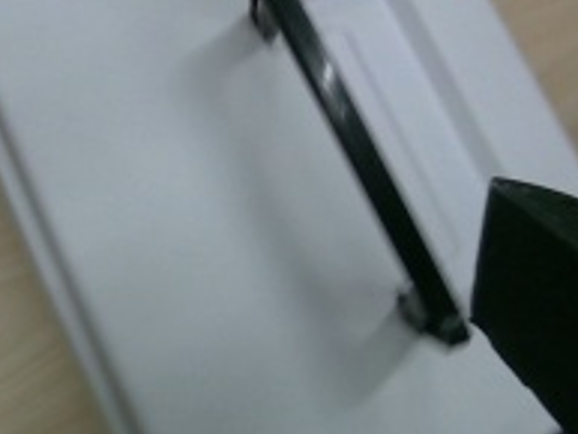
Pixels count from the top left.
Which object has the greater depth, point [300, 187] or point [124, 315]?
Point [300, 187].
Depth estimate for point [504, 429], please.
217mm.
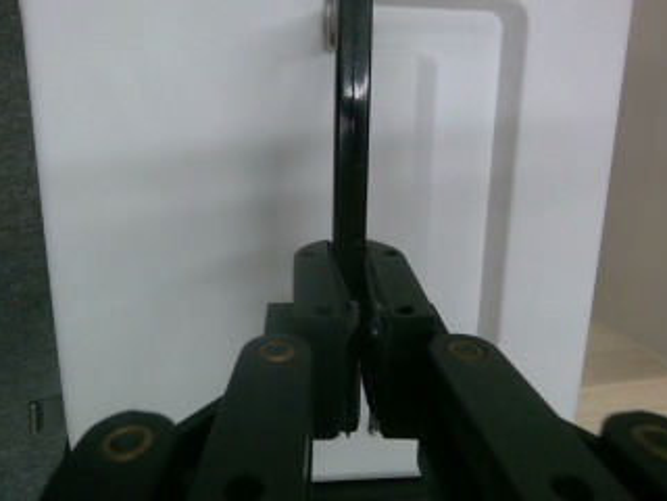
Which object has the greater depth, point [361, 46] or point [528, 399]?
Point [361, 46].
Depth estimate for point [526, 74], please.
213mm.
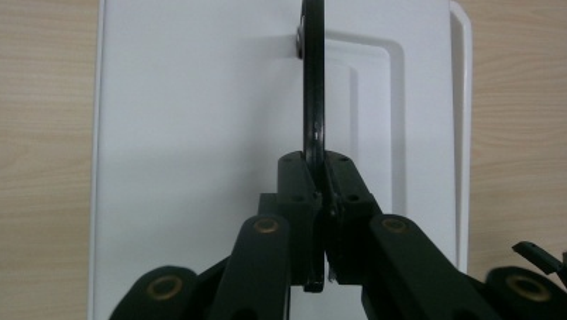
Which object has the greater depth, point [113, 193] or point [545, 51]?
Point [545, 51].
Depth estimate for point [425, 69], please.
200mm.
